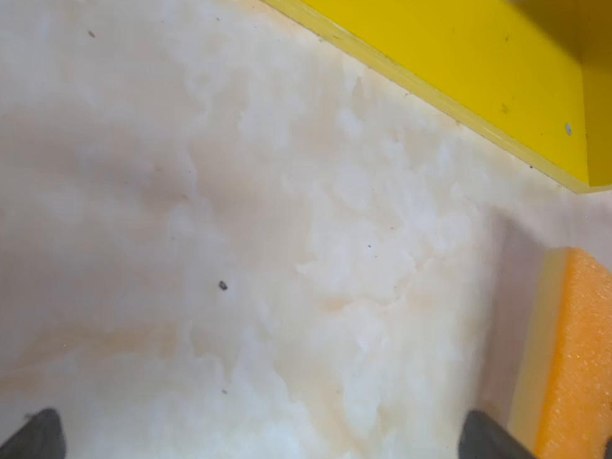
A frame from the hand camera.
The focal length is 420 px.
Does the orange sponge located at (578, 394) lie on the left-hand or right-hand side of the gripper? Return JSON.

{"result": "right"}

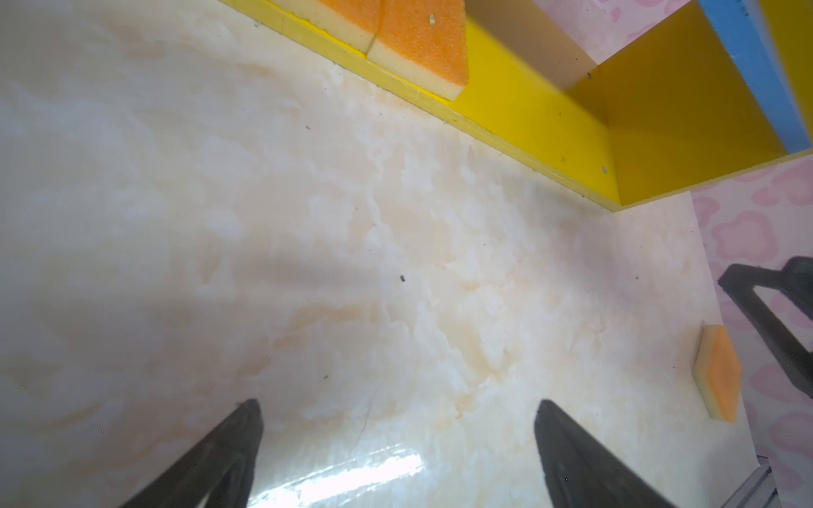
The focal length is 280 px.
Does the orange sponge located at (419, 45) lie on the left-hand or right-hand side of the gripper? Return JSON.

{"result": "right"}

